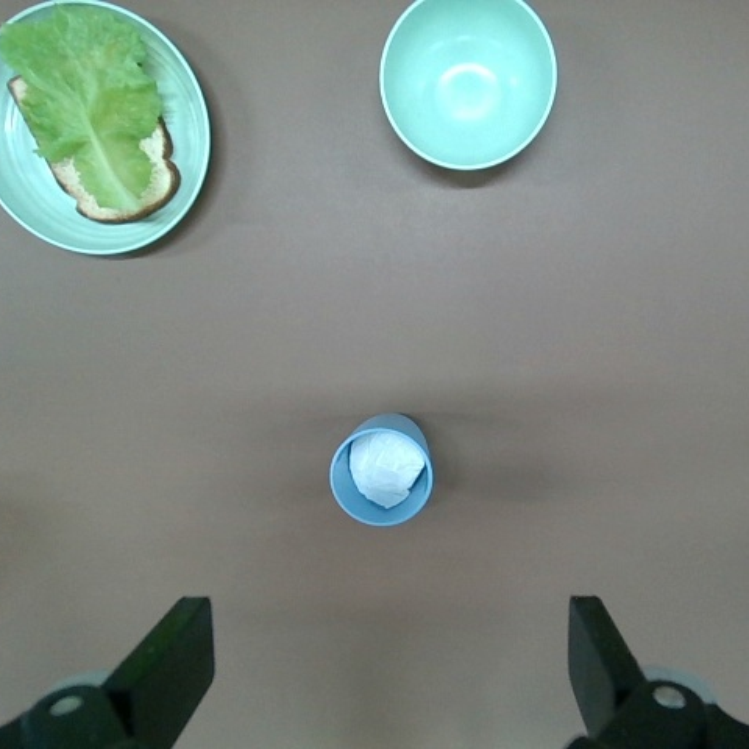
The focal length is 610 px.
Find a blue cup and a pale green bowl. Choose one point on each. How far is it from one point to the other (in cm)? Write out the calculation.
Blue cup: pixel (365, 511), depth ~ 50.7 cm
Pale green bowl: pixel (468, 66), depth ~ 49.4 cm
Difference across the image ~ 37.8 cm
Depth difference = 50.7 - 49.4 = 1.3 cm
Straight-line distance = sqrt(difference across the image**2 + depth difference**2) = sqrt(37.8**2 + 1.3**2) = 37.8 cm
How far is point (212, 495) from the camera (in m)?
0.576
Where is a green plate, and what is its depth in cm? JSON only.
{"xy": [17, 178], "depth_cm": 51.1}
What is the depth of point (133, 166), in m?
0.493
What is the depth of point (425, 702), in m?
0.618
